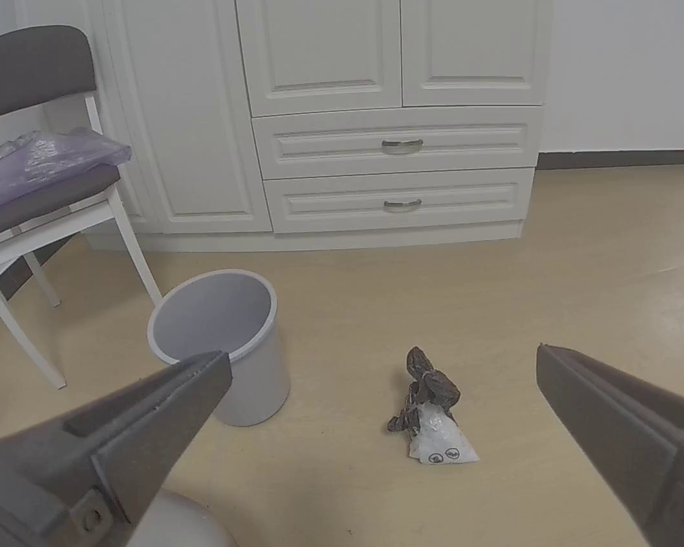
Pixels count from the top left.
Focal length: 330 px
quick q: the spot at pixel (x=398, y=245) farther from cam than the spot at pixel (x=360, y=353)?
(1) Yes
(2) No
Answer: 1
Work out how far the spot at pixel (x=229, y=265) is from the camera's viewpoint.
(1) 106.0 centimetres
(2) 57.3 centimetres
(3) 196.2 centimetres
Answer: 1
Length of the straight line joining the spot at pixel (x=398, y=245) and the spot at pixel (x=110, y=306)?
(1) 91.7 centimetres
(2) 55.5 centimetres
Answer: 1
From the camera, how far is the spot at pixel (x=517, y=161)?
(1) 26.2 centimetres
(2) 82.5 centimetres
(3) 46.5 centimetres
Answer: 2
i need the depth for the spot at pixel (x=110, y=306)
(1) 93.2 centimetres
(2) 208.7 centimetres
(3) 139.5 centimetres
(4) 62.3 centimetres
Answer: 1
